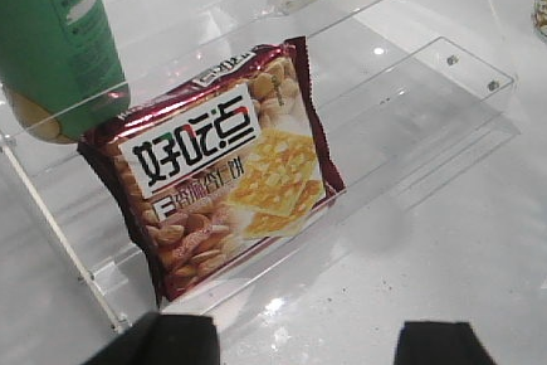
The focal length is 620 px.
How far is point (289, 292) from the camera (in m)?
0.41
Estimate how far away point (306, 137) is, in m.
0.39
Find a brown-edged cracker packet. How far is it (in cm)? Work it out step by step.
Position in the image: (215, 169)
Opposite edges: (124, 218), (317, 116)
Size in pixels = √((317 − 124)² + (218 − 116)²) = 218 px
True size ≈ 13.6 cm
Depth = focal length × true size ÷ size in pixels = 620 × 13.6 ÷ 218 = 38.7 cm
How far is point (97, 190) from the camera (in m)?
0.47
